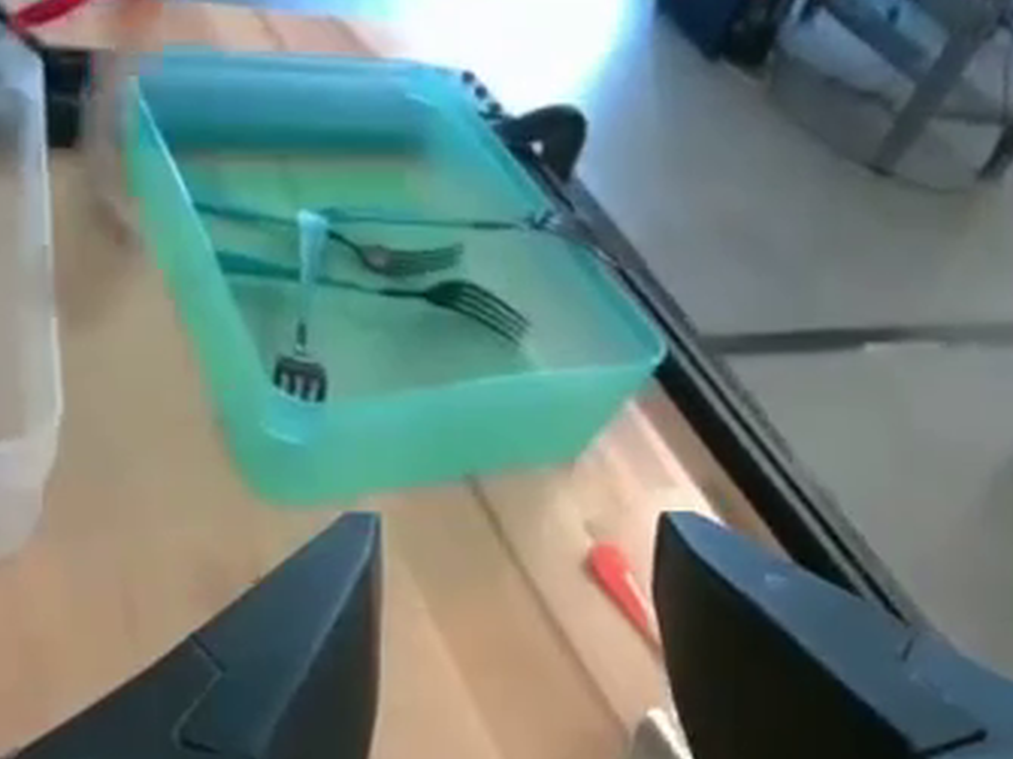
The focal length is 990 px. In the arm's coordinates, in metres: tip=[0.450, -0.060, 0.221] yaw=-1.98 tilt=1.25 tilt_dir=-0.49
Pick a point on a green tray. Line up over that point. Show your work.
Green tray: pixel (391, 340)
Spot straight below the gripper: below the image
Error right in the image ≈ 0.013 m
Error up in the image ≈ 0.315 m
Image right, in the arm's axes = (cos(yaw), sin(yaw)) = (cos(-1.98), sin(-1.98)) = (-0.398, -0.917)
Image up, in the arm's axes = (-sin(yaw), cos(yaw)) = (0.917, -0.398)
Move = error right × image right + error up × image up = 0.013 × (-0.398, -0.917) + 0.315 × (0.917, -0.398) = (0.284, -0.137) m
Goal = tip + move = (0.450, -0.060) + (0.284, -0.137) = (0.734, -0.197) m
Distance to move = √(0.284² + (-0.137)²) = 0.315 m
Already lined up (within 0.02 m)? 0.315 ≥ 0.02, so no
